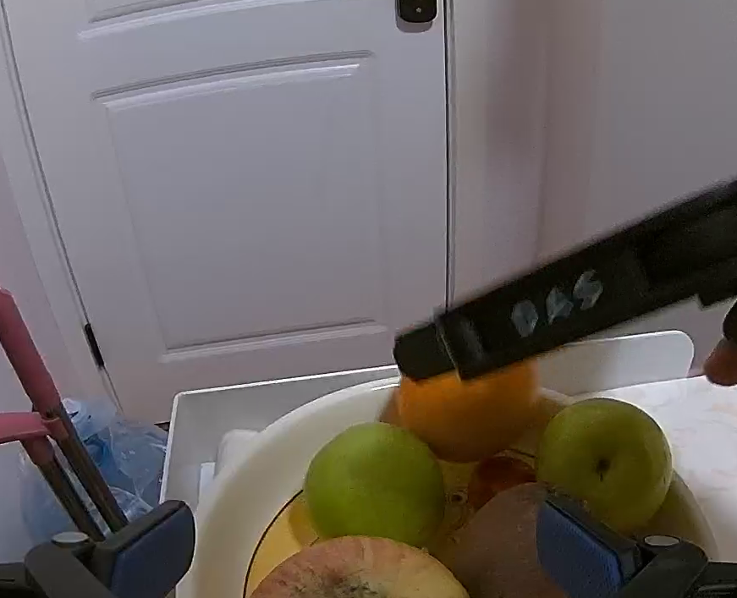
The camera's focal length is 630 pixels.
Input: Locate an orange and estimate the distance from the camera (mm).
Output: (x=461, y=410), 236 mm
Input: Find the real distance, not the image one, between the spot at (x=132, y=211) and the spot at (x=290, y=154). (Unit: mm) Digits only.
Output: 319
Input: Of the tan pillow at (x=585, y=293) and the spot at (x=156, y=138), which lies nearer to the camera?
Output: not visible
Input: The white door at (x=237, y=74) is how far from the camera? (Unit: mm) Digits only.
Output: 1041
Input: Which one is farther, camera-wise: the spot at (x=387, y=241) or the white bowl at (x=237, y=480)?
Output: spot at (x=387, y=241)
